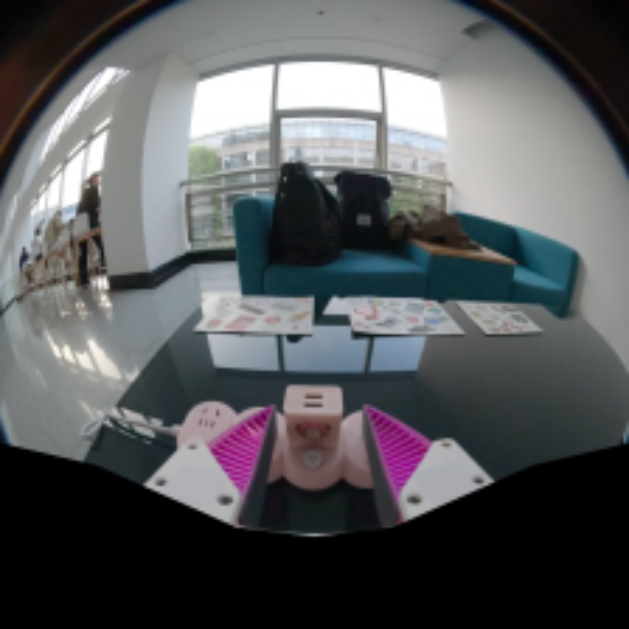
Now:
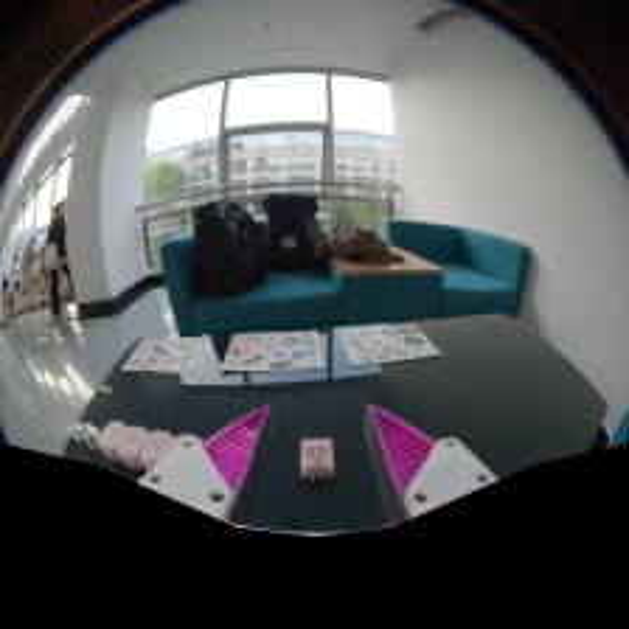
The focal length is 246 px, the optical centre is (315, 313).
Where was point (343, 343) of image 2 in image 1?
[467, 314]
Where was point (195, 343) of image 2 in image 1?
[299, 304]
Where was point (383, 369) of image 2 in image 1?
[509, 339]
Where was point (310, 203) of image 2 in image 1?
[383, 184]
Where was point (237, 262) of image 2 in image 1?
[323, 228]
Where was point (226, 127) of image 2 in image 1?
[277, 109]
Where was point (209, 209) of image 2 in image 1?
[298, 167]
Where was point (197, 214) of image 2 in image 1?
[286, 171]
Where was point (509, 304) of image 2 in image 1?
[559, 304]
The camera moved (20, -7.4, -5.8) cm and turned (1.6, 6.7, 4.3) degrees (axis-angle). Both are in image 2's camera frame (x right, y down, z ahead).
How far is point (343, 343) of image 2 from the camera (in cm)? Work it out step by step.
Same point in image 1: (467, 314)
Lens distortion: too large to triangulate
Depth ~ 53.8 cm
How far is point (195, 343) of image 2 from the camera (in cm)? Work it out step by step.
Same point in image 1: (299, 304)
Lens distortion: too large to triangulate
Depth ~ 54.0 cm
